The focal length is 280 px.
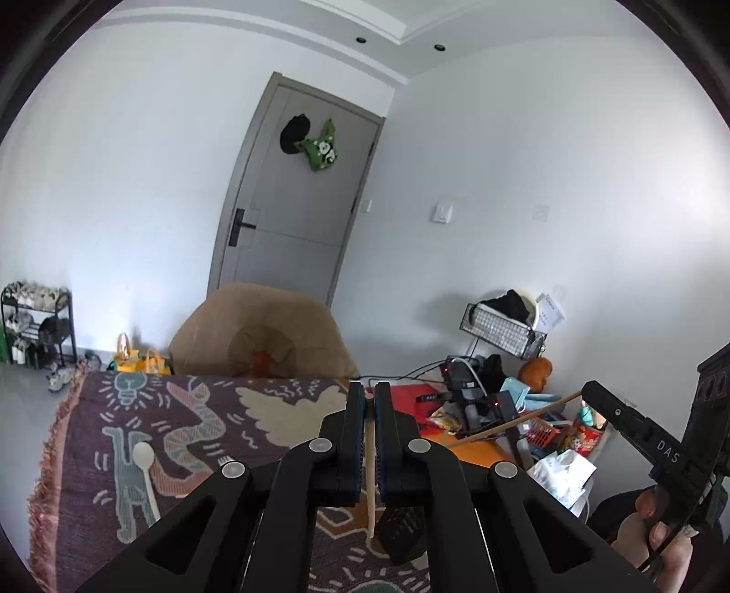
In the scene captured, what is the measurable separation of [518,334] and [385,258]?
94.4 centimetres

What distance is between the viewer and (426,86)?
1311mm

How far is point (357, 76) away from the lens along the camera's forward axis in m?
1.41

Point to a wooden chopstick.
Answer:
(370, 479)

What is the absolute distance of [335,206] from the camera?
1.75 meters

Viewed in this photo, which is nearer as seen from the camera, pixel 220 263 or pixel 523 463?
pixel 523 463

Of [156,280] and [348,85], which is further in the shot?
[348,85]

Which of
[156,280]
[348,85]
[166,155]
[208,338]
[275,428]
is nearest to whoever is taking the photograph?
[275,428]

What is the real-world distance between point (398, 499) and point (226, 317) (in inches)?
31.33

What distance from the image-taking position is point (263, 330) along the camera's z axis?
0.79 meters

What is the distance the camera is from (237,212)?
1448mm

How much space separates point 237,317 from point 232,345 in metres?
0.08

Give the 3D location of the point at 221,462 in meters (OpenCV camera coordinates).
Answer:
(-0.224, 0.223, 0.350)

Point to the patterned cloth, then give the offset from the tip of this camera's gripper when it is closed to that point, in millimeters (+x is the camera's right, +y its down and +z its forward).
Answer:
(182, 438), offset (-304, 164, 227)

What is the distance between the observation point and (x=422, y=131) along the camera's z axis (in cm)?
132.9

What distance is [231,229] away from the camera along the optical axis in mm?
1465

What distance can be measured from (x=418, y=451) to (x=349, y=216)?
1.91 m

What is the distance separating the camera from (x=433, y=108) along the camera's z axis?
1254mm

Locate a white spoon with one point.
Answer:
(145, 470)

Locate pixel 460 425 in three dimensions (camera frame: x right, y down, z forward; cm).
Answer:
(23.6, 27.5, 64.8)

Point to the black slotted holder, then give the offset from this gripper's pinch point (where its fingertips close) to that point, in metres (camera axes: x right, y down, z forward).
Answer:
[401, 531], offset (0.042, 0.227, 0.139)
